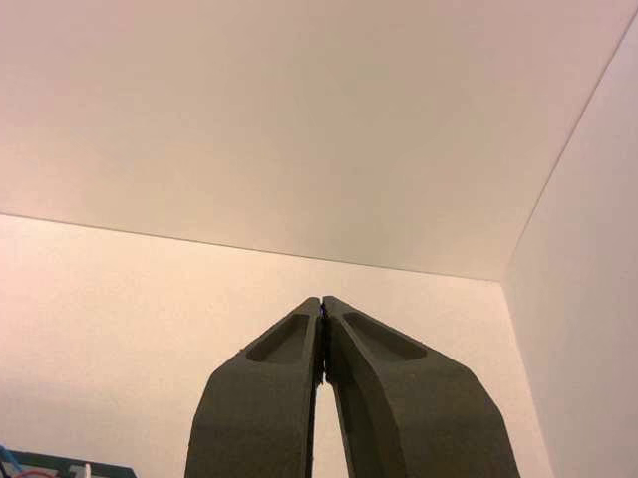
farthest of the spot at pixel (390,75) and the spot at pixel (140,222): the spot at pixel (140,222)
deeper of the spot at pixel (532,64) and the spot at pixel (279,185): the spot at pixel (279,185)
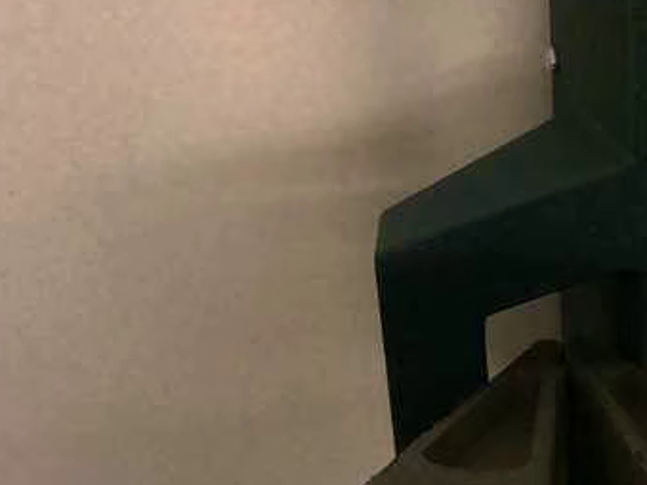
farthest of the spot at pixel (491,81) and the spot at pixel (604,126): the spot at pixel (491,81)
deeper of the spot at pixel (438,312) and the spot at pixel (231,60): the spot at pixel (231,60)
